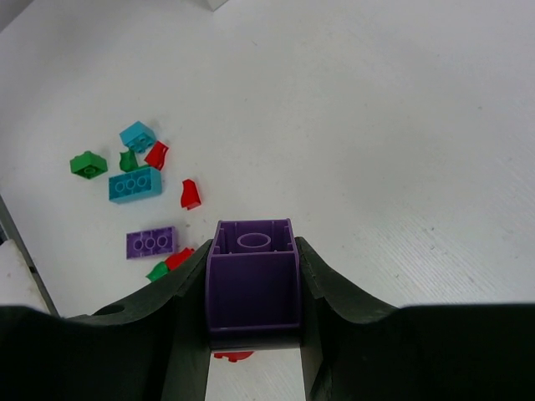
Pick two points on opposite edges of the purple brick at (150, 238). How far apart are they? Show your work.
True size ≈ 3.0 cm
Opposite edges: (149, 230), (152, 255)
Apparent size = sqrt((152 - 149)^2 + (255 - 230)^2) = 25 px
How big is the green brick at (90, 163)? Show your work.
True size ≈ 4.1 cm
Opposite edges: (73, 172), (102, 158)
Apparent size = sqrt((102 - 73)^2 + (172 - 158)^2) = 32 px
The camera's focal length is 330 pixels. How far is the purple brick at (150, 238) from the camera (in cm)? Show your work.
Distance = focal length * true size / apparent size = 330 * 3.0 / 25 = 39.6 cm
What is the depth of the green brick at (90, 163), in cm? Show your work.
Distance = focal length * true size / apparent size = 330 * 4.1 / 32 = 42.3 cm
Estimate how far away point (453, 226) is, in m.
0.326
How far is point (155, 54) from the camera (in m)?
0.474
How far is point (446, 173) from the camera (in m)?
0.338
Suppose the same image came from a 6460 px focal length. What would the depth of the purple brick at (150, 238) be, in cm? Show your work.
Distance = focal length * true size / apparent size = 6460 * 3.0 / 25 = 775.2 cm
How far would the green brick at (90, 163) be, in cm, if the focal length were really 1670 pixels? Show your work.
Distance = focal length * true size / apparent size = 1670 * 4.1 / 32 = 214.0 cm
